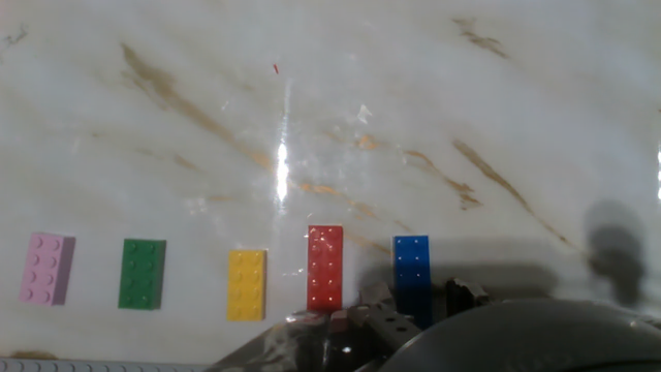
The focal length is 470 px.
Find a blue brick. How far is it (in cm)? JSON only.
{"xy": [411, 246], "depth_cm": 22.1}
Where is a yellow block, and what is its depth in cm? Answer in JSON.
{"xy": [246, 259], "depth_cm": 21.8}
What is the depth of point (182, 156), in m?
0.229
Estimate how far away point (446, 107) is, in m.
0.231
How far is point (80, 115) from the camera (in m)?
0.231
